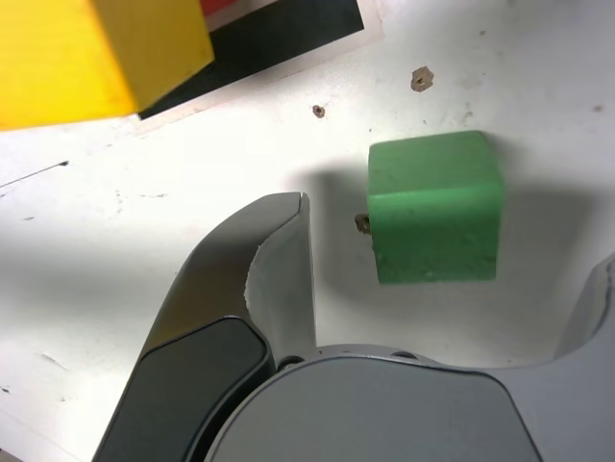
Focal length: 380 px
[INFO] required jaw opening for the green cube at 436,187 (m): 0.04
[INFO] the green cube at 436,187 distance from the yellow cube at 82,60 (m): 0.09
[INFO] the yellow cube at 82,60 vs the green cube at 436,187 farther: green cube
